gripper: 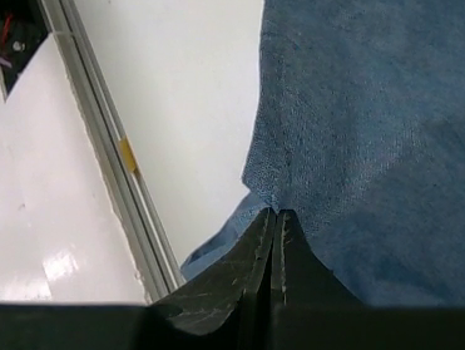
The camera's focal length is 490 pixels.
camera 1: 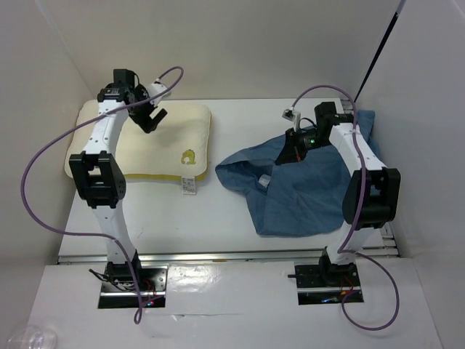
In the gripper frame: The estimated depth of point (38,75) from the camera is 570 millimetres.
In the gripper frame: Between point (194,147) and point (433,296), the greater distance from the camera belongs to point (194,147).
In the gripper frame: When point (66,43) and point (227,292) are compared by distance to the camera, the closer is point (227,292).
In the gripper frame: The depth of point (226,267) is 98 millimetres.
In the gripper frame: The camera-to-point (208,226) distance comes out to 405 millimetres.
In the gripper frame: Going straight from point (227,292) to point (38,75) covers 544 millimetres.
